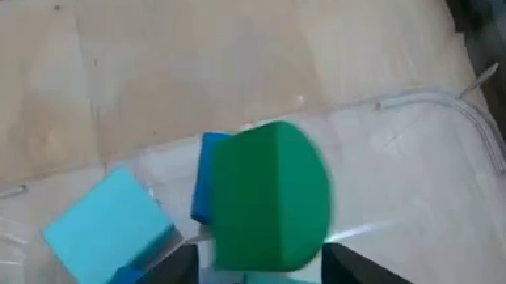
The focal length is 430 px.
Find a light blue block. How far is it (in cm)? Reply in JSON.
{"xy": [106, 234], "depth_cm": 14.2}
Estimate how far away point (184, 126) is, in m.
0.173
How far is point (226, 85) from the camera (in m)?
0.177
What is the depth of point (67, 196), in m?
0.167
